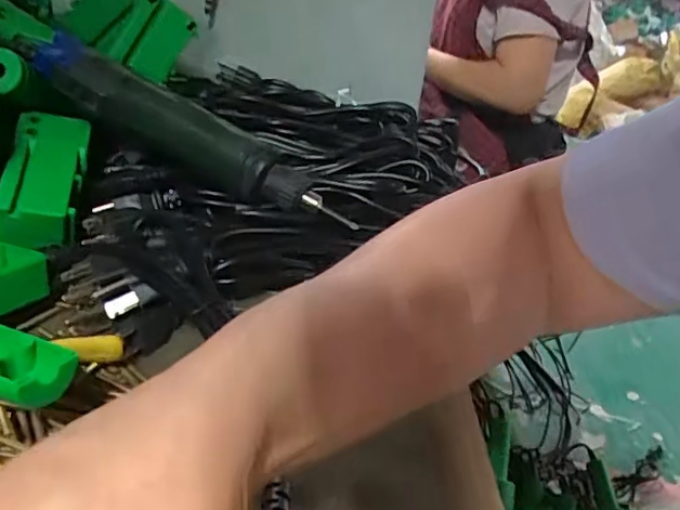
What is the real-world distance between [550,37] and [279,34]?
1.452ft

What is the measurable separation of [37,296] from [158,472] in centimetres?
27.2

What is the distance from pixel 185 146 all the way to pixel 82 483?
32.8 centimetres

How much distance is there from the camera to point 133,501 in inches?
5.30

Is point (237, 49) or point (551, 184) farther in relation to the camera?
point (237, 49)

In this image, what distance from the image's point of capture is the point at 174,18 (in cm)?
48.9

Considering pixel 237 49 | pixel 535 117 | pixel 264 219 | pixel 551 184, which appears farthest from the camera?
pixel 535 117

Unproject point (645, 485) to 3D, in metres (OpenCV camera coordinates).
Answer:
(0.627, 0.473, 1.287)

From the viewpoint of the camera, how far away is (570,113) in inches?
43.37

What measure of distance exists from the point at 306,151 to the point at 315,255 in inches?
4.75

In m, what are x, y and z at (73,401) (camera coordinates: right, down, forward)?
(-0.130, 0.071, 0.305)

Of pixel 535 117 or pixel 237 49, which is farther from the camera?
pixel 535 117

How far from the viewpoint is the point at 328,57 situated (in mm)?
701

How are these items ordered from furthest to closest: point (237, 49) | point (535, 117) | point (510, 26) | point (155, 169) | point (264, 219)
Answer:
1. point (535, 117)
2. point (510, 26)
3. point (237, 49)
4. point (155, 169)
5. point (264, 219)

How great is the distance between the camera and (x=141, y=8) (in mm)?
492

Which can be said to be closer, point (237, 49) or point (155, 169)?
point (155, 169)

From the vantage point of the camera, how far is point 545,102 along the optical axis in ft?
3.441

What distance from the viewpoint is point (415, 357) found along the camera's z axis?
0.234m

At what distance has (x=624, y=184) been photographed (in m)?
0.267

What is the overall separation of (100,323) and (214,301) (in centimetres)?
8.2

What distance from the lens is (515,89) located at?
99.9 cm

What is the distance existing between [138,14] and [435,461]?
1.352 ft

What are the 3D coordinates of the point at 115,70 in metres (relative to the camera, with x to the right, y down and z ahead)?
(-0.159, -0.130, 0.443)
